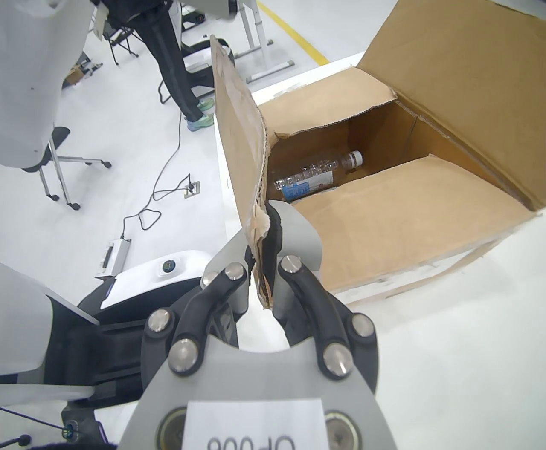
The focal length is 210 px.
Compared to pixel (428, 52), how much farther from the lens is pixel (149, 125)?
184 centimeters
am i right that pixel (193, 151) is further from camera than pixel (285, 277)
yes
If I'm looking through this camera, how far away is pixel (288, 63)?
188 centimeters
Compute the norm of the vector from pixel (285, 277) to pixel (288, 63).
233 centimeters
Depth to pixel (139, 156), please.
182 centimeters
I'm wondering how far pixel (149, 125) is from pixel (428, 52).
242 centimeters
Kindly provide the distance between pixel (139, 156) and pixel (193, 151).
60 centimeters
